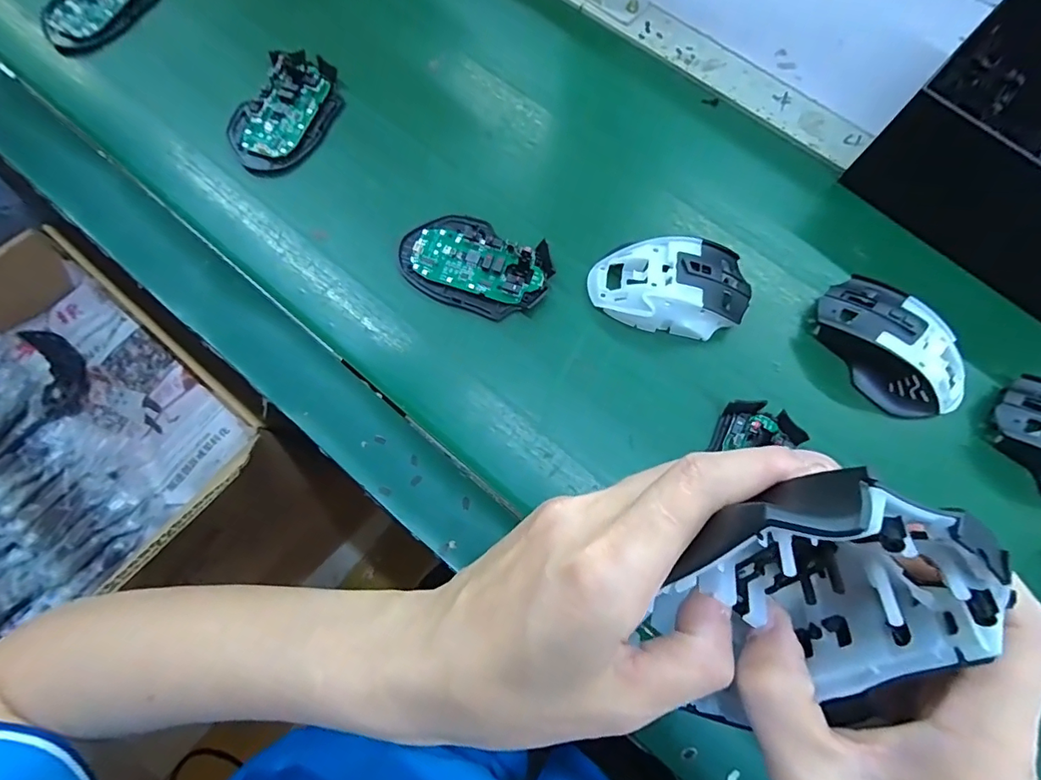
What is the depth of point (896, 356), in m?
0.335
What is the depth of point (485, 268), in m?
0.360
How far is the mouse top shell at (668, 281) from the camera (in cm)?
35.8
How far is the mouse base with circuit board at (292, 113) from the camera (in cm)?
40.6
